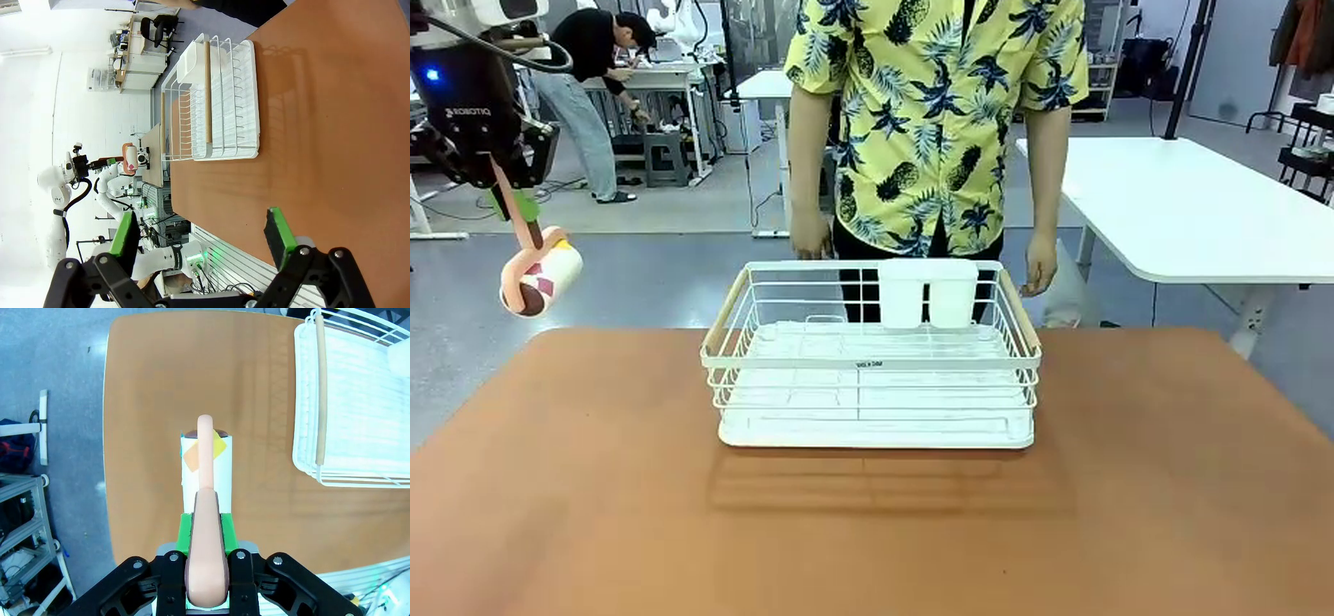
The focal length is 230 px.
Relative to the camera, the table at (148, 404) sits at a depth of 44.4 cm.
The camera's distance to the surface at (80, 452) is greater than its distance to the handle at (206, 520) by 118.2 cm.
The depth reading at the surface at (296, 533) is 48.0 cm.
